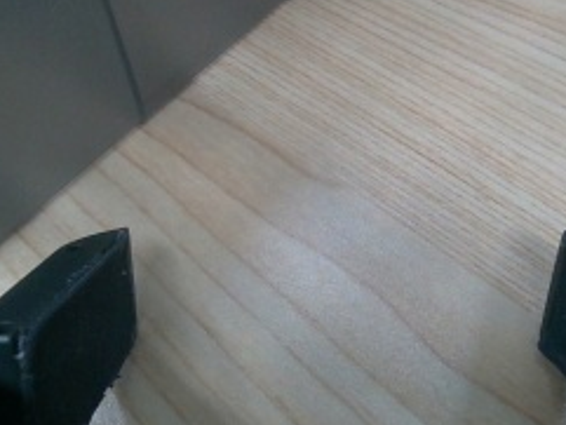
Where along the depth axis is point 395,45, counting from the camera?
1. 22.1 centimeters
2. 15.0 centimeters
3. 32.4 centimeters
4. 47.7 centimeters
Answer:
2.
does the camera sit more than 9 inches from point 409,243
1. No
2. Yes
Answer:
1.
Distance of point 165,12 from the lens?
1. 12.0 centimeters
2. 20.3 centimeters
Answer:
1.
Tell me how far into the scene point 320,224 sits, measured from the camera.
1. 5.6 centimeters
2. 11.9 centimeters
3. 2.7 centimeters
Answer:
2.
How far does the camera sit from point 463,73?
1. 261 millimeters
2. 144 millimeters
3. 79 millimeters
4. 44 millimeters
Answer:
2.
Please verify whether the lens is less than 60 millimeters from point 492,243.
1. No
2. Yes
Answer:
1.
